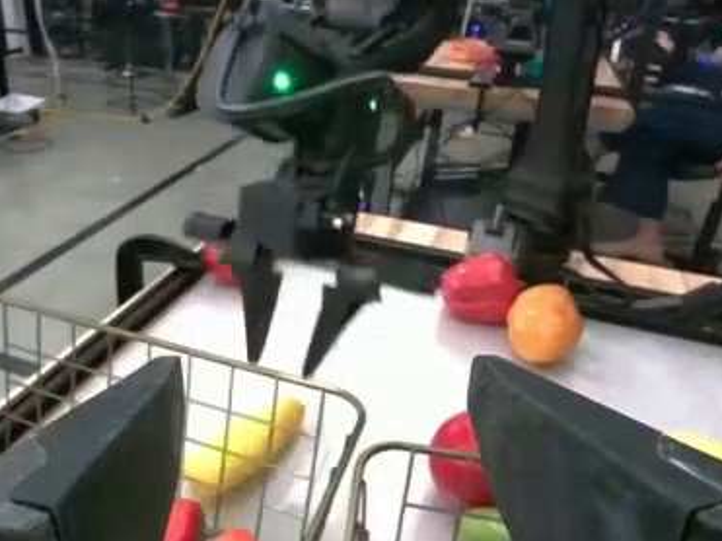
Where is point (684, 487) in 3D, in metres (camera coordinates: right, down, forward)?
(0.032, 0.022, 0.067)

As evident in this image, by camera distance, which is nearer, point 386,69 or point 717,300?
point 386,69

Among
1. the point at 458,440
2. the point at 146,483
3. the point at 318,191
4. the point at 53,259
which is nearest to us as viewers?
the point at 146,483

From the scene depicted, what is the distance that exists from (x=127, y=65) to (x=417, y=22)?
489.3 centimetres

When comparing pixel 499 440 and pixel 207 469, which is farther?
pixel 207 469

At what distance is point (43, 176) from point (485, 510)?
3568 millimetres

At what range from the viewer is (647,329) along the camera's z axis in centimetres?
72.0

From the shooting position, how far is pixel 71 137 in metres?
4.025

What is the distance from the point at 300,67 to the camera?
0.388m

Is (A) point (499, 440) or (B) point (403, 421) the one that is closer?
(A) point (499, 440)

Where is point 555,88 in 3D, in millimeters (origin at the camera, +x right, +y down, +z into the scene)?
(183, -174, 638)

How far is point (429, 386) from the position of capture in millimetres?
591

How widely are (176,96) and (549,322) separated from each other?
15.543 ft

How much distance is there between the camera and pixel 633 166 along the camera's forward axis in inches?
94.44

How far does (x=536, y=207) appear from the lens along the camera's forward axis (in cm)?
68.9

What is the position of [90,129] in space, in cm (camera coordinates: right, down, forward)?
(-191.4, -100.3, 424.2)

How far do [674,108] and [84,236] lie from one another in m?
2.363

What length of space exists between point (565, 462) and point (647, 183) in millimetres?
2565

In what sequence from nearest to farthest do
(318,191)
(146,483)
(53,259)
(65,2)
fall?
(146,483) < (318,191) < (53,259) < (65,2)

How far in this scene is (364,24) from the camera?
42.0cm

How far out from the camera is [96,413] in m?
0.077

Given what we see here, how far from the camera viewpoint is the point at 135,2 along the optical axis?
4553mm

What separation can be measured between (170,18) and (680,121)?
11.717ft
